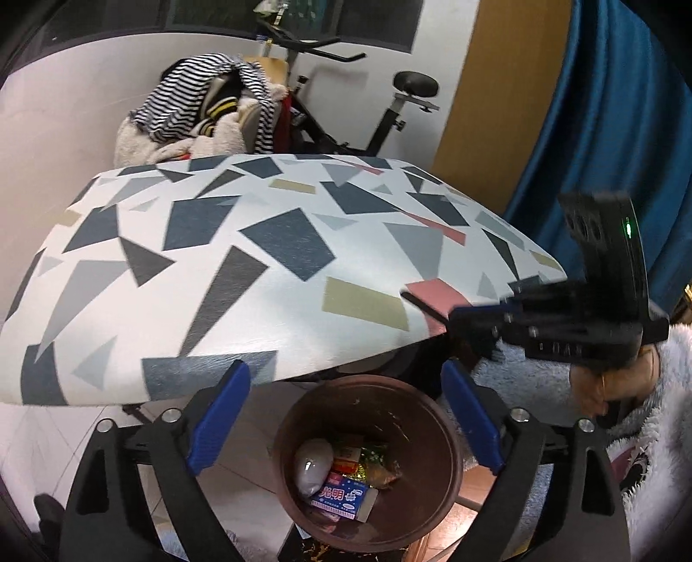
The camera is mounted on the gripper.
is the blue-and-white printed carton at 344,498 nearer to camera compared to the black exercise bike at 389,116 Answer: Yes
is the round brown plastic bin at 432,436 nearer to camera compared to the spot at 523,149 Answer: Yes
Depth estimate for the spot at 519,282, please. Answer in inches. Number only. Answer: 14.1
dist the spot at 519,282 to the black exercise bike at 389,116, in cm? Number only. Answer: 94.8
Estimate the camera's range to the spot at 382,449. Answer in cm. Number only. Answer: 45.5
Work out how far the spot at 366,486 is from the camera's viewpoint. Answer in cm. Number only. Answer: 38.0
